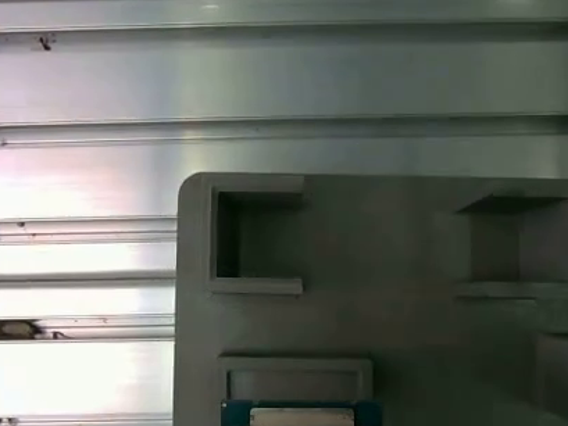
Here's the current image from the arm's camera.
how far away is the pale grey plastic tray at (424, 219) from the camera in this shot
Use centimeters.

21.8 cm

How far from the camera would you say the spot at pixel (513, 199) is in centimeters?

18.8 cm

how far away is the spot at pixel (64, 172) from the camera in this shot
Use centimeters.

22.5 cm

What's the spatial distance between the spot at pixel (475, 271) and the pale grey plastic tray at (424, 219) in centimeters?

2.8 cm

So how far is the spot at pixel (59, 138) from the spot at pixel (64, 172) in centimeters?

1.6 cm

